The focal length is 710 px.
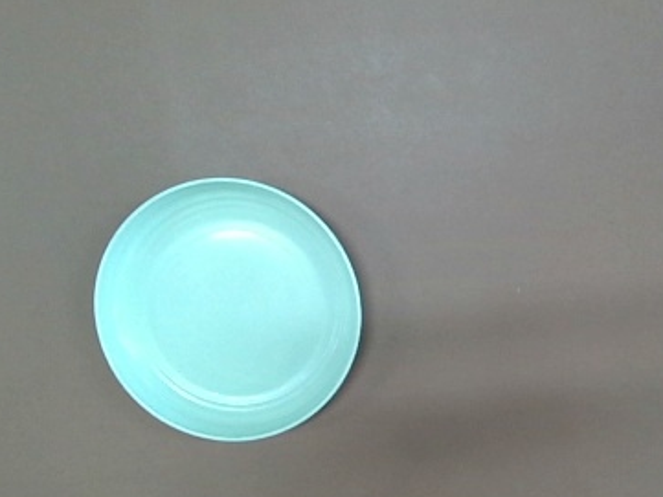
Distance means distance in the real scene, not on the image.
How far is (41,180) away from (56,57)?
92 millimetres

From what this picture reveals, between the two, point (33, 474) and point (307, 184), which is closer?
point (307, 184)

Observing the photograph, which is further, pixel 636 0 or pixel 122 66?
pixel 122 66

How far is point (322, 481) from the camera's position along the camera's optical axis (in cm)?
56.5

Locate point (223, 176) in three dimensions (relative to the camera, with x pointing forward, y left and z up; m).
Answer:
(0.559, 0.080, 0.053)

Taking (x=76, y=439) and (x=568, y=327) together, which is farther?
(x=76, y=439)

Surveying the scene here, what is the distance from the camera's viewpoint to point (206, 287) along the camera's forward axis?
1.843 ft

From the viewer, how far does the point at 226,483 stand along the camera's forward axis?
57.7cm

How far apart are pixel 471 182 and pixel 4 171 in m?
0.354

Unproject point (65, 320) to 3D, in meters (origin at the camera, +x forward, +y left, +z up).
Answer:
(0.586, 0.207, -0.058)

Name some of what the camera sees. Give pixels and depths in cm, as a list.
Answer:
- green plate (230, 309): 56.0 cm

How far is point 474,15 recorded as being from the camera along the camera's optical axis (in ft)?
1.711

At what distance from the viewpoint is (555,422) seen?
533mm

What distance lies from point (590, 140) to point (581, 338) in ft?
0.492

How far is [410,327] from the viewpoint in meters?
0.545

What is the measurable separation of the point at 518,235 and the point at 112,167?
31.1 cm

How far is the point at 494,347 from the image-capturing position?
53.7 centimetres

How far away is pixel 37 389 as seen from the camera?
0.594 meters
